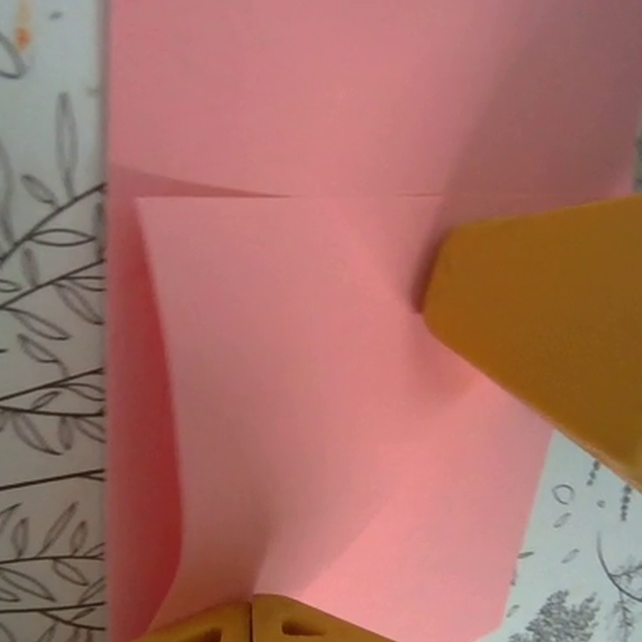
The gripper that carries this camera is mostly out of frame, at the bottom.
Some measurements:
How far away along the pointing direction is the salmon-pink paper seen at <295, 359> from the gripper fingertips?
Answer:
0.013 m
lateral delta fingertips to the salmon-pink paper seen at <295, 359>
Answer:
0.006 m right
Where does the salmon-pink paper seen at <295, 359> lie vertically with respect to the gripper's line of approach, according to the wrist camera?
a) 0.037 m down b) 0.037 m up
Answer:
b)
